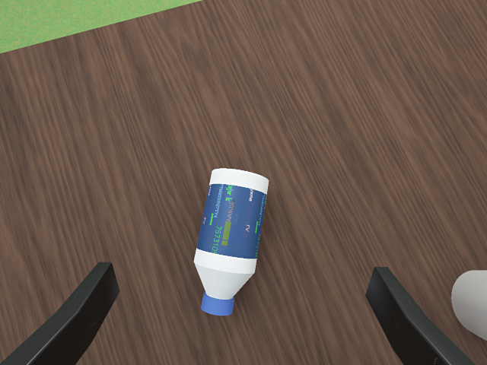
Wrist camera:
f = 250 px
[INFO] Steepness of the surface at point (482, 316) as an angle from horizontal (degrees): 85 deg
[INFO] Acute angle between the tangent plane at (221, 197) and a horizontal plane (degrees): 29 deg
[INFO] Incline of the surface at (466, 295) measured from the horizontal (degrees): 83 deg
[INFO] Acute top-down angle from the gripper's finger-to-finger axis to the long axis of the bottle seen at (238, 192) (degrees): 81 deg
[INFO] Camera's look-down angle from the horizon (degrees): 78 deg
